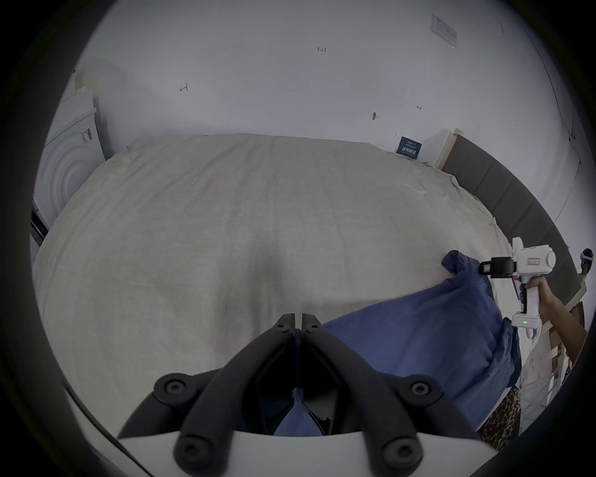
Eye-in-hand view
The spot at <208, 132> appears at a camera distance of 28.2 inches.
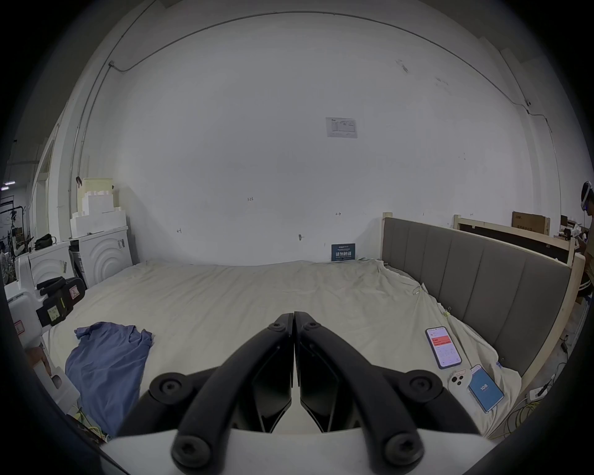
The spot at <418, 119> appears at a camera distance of 40.4 inches.
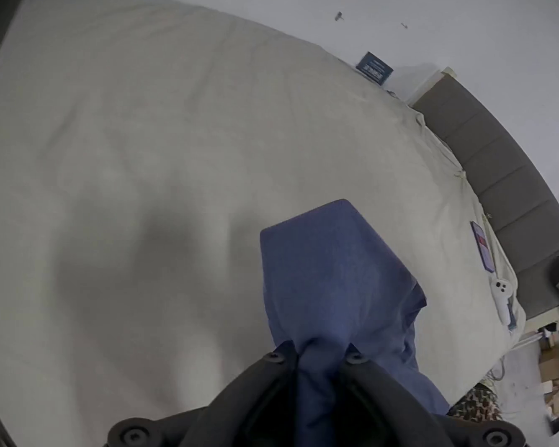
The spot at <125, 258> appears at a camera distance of 6.1 inches.
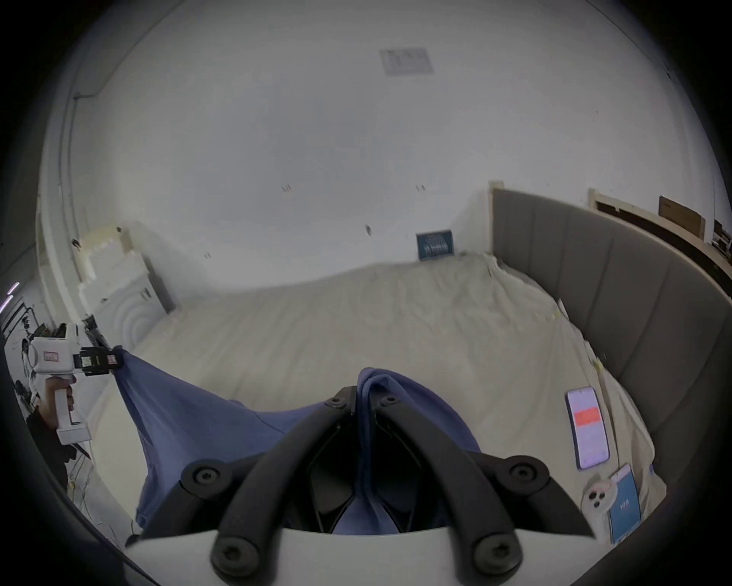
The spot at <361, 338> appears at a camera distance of 23.1 inches.
